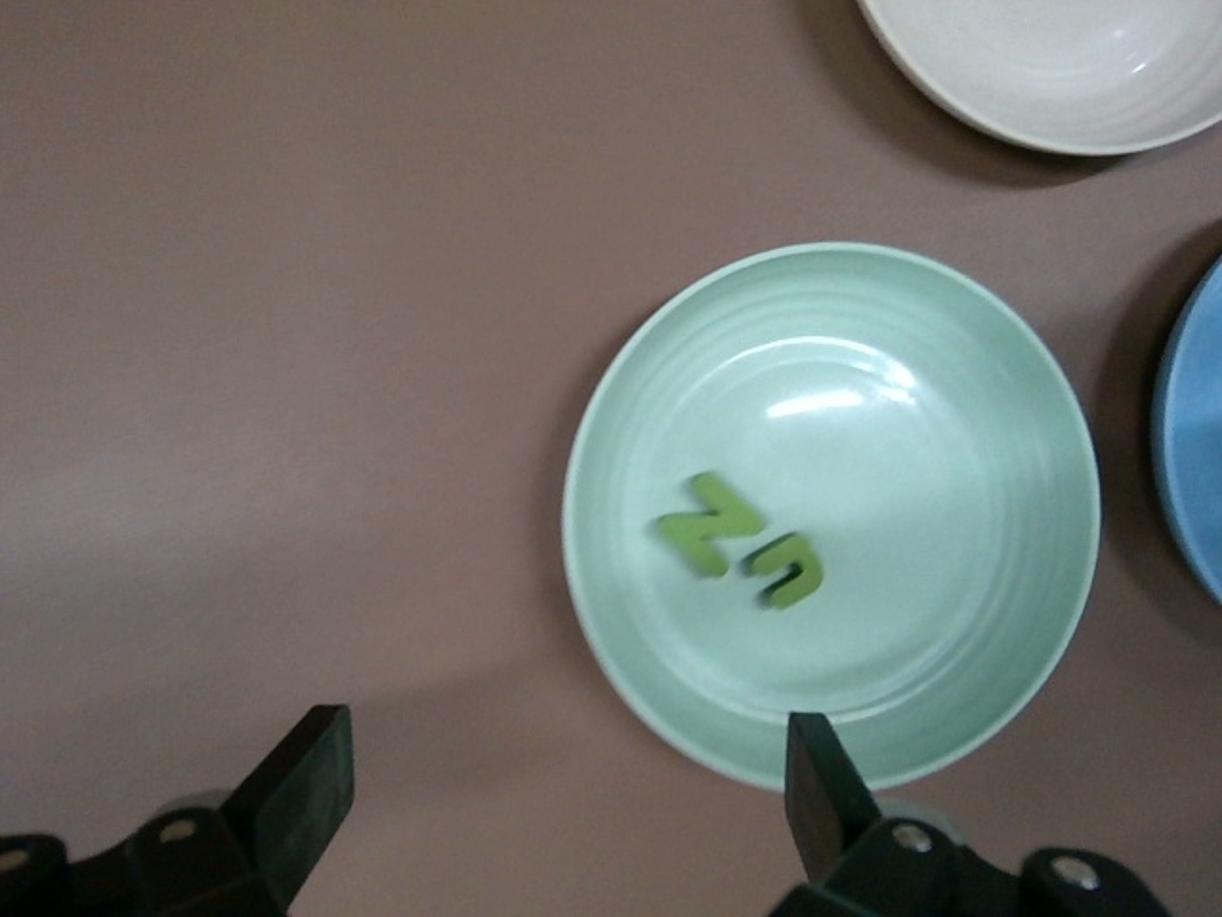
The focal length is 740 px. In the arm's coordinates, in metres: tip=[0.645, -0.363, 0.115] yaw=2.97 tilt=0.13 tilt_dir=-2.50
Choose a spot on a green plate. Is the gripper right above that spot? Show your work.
Green plate: at (833, 482)
Going straight down, the gripper lands at: (564, 631)
Error right in the picture ≈ 0.104 m
Error up in the picture ≈ 0.055 m
Picture right, in the arm's axes = (cos(yaw), sin(yaw)) = (cos(2.97), sin(2.97)) = (-0.985, 0.171)
Picture up, in the arm's axes = (-sin(yaw), cos(yaw)) = (-0.171, -0.985)
Move = error right * picture right + error up * picture up = 0.104 * (-0.985, 0.171) + 0.055 * (-0.171, -0.985) = (-0.112, -0.036) m
Target = tip + move = (0.645, -0.363) + (-0.112, -0.036) = (0.533, -0.399) m
Length of the move = sqrt((-0.112)^2 + (-0.036)^2) = 0.118 m
Lined up (within 0.02 m)? 0.118 >= 0.02, so no
